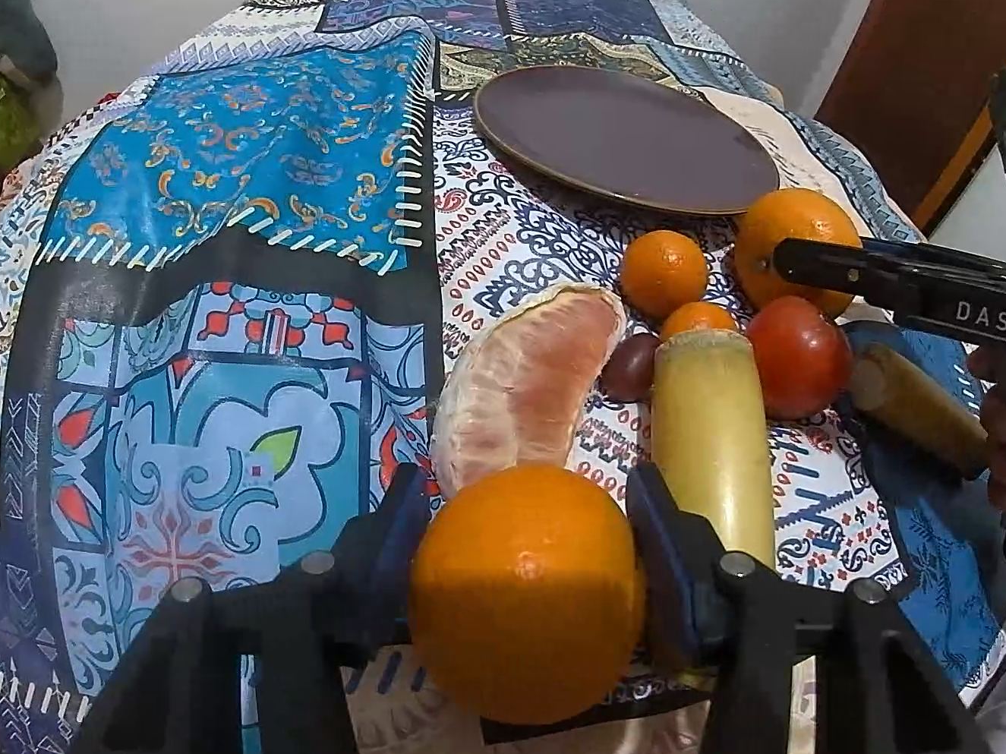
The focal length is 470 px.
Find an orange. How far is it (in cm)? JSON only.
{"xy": [526, 607], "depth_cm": 7.7}
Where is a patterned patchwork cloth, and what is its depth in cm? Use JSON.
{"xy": [234, 284], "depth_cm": 14.2}
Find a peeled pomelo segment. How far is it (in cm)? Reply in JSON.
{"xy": [513, 394], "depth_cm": 14.2}
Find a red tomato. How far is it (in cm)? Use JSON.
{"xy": [804, 356], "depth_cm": 14.8}
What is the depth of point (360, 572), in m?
0.074
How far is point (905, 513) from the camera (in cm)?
14.5
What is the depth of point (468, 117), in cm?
25.7
